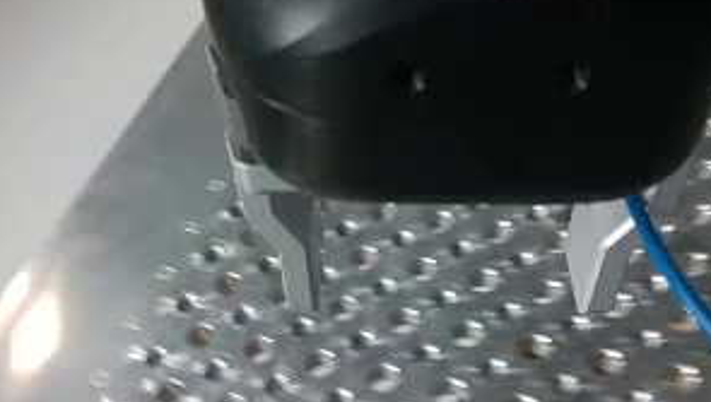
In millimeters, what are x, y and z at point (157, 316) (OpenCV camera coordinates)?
(-63, 37, 235)

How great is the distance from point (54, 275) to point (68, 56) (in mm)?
144

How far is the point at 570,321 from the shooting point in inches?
8.42

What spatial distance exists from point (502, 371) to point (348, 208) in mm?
80

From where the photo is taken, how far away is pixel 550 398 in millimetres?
199

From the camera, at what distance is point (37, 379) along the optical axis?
0.744 feet

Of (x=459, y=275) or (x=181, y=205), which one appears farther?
(x=181, y=205)

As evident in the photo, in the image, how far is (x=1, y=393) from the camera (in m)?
0.225

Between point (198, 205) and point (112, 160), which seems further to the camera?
point (112, 160)

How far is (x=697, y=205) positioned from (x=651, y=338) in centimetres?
5.3

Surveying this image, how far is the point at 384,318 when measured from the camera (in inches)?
8.79

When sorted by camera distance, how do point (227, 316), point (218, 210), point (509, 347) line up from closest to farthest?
1. point (509, 347)
2. point (227, 316)
3. point (218, 210)

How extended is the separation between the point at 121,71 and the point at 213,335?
0.166m

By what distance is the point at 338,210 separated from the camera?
253mm

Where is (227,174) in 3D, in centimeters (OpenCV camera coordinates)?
(-4.6, -0.9, 27.2)

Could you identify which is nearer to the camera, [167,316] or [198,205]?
[167,316]

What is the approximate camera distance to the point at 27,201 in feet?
0.959

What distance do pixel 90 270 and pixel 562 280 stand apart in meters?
0.156

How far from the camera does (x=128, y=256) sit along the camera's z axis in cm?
25.3

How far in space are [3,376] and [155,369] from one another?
48 mm

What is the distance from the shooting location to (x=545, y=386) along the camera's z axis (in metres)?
0.202

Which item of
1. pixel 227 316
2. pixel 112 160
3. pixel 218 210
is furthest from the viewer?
pixel 112 160

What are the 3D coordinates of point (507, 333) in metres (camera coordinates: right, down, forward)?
(0.045, 0.039, 0.214)
